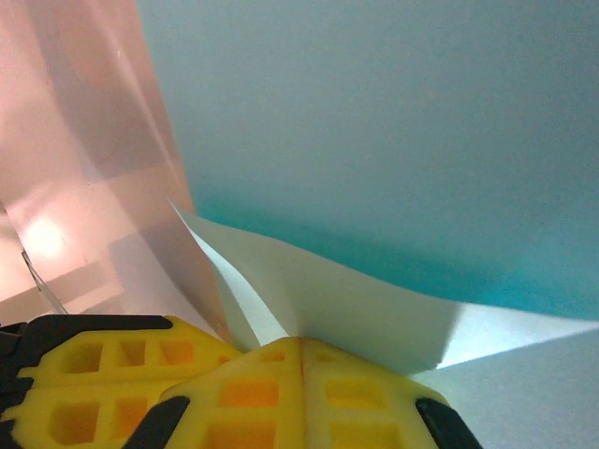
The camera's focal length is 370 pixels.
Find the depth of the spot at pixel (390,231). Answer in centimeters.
around 6.1 cm
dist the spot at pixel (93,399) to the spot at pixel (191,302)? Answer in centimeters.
around 5.3 cm
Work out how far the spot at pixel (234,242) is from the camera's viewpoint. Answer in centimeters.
around 9.5 cm
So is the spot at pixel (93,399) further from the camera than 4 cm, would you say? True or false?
true
